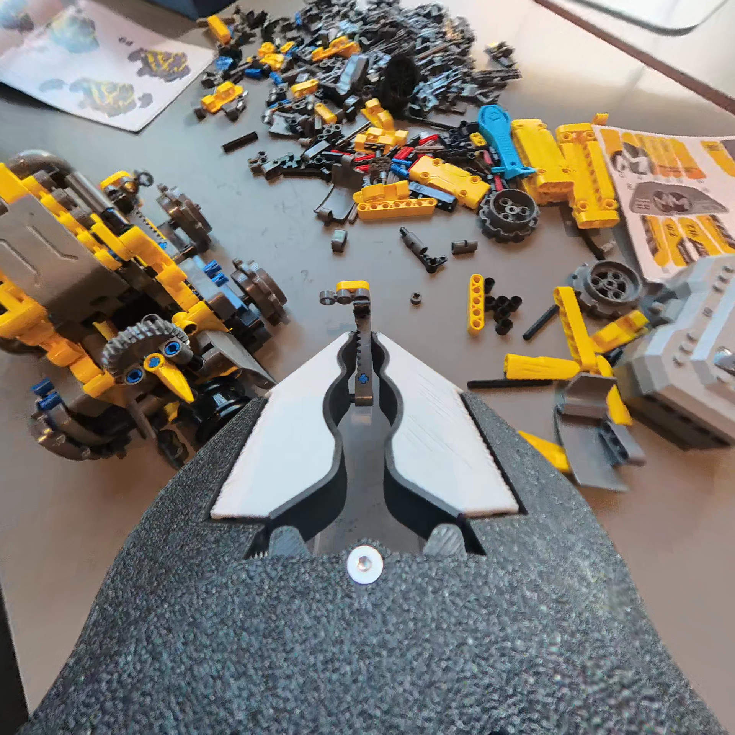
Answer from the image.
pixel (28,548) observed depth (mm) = 150
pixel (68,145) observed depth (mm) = 257
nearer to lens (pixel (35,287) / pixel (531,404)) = pixel (35,287)
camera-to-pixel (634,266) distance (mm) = 203
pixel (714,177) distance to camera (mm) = 229
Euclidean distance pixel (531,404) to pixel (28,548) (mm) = 267
